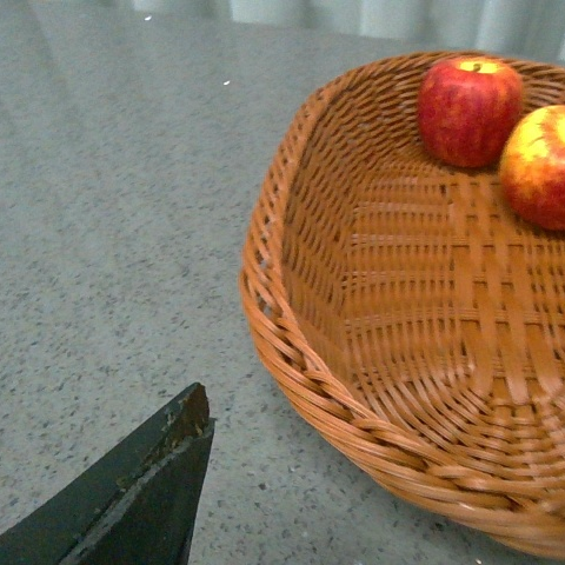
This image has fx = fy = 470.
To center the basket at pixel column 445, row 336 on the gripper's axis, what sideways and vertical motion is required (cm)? right: 3.7, down: 6.6
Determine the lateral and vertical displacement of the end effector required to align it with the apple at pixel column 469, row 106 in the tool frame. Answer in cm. right: 6.3, up: 2.3
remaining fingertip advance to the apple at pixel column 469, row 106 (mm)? 231
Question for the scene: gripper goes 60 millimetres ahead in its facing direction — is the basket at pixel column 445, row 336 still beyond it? Yep
